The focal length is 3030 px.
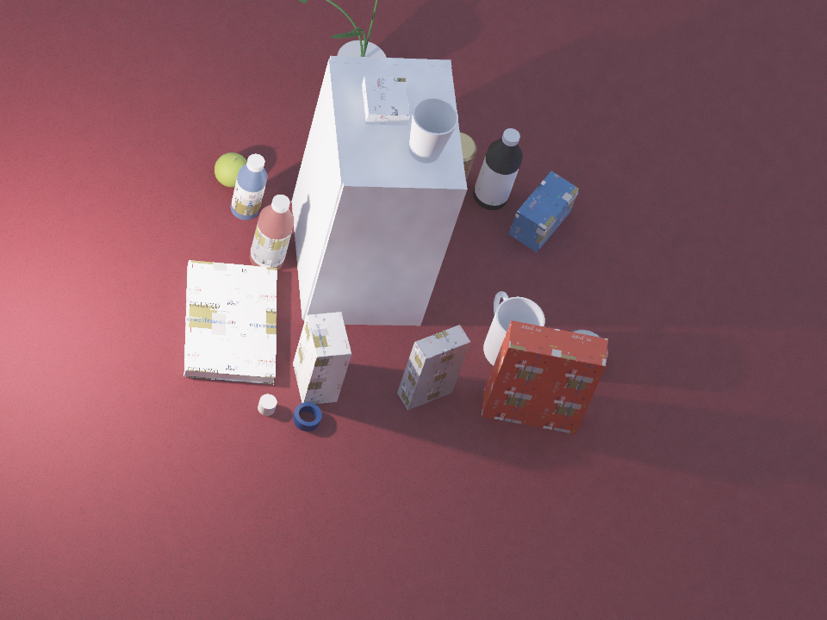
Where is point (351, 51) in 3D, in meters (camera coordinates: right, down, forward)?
(-0.112, -0.472, 5.526)

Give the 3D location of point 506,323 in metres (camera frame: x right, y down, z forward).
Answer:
(0.163, 0.023, 5.331)

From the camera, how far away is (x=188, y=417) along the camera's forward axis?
5.140 metres

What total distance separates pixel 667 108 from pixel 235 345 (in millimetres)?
1022

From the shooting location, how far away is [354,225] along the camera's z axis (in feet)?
16.535

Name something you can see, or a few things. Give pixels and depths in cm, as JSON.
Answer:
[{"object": "bottle", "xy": [272, 234], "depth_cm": 523.3}]

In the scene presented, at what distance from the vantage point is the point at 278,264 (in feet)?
17.456

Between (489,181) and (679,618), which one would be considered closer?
(679,618)

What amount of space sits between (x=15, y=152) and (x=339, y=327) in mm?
709

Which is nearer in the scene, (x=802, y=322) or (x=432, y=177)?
(x=432, y=177)

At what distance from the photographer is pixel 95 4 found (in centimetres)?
558.2

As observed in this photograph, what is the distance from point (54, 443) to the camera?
5.064m

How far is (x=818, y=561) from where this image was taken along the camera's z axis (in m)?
5.213

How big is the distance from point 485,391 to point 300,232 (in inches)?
17.03

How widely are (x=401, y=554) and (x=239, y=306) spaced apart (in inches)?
21.01

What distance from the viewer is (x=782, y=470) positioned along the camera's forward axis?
5.301 metres

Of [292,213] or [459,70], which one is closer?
[292,213]

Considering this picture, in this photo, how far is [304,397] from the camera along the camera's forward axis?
5174mm
